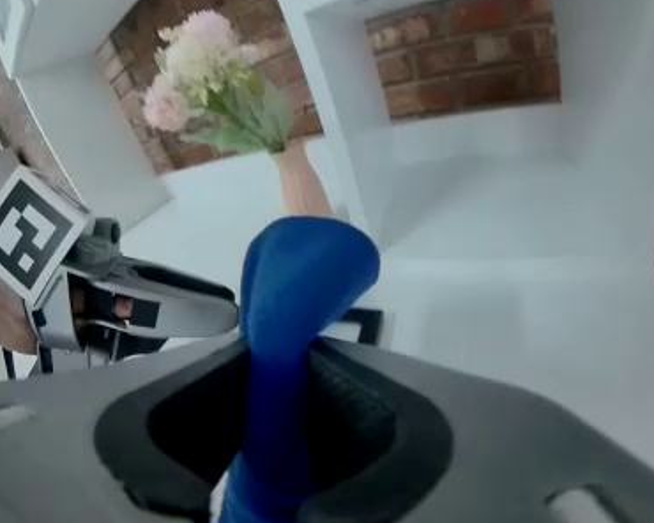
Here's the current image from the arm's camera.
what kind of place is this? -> it looks like an indoor spot with white shelving in front of a brick-patterned wall.
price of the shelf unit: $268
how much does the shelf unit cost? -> $268
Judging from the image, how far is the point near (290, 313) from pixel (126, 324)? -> about 12.7 cm
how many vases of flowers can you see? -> there's one vase of flowers.
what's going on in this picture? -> a gripper is holding something blue and soft-looking near white shelves, with a vase of pale flowers and another gripper with a black and white marker in view.
